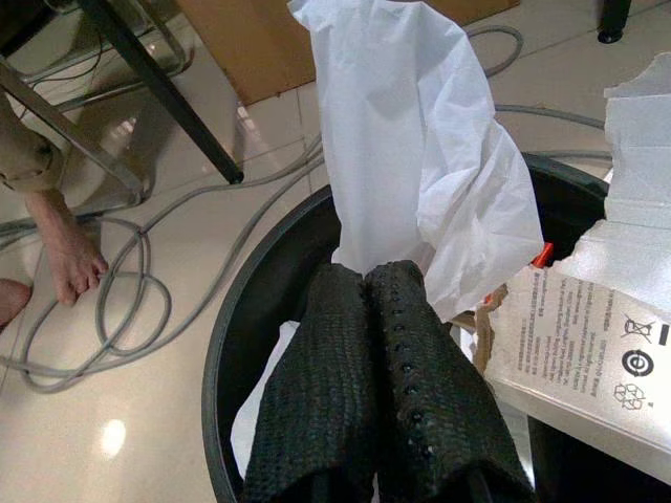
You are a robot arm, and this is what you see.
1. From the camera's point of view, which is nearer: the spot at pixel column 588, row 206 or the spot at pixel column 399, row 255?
The spot at pixel column 399, row 255, I think.
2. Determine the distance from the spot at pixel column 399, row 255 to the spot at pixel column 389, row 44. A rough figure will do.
About 52 millimeters apart.
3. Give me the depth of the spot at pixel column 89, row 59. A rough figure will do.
The spot at pixel column 89, row 59 sits about 1108 millimeters away.
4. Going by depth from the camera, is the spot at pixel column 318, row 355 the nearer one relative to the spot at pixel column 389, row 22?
yes
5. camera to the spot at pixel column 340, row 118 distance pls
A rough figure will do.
Around 104 millimeters.
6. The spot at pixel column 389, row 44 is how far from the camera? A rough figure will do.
I'd estimate 100 millimeters.
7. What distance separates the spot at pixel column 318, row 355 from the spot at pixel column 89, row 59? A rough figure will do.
Straight line: 1329 millimeters.
